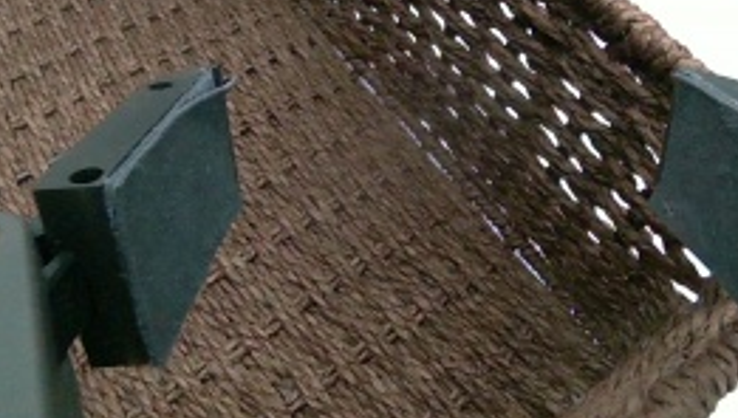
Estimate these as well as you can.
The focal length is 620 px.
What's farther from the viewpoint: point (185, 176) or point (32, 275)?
It's point (185, 176).
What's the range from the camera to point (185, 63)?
Maybe 268 mm.
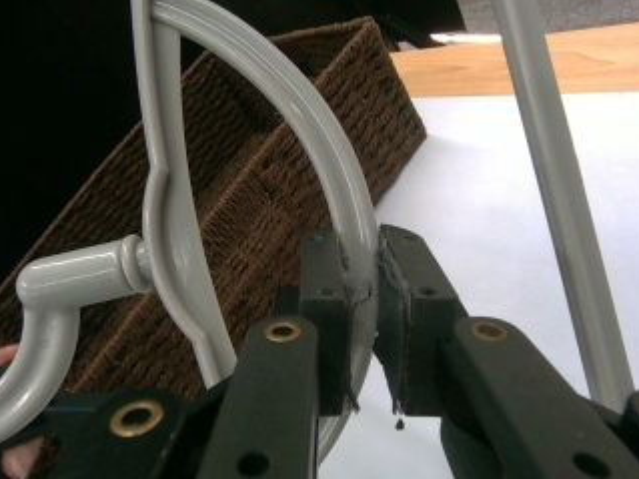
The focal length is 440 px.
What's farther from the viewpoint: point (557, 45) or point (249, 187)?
It's point (557, 45).
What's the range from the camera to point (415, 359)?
Maybe 81 mm.
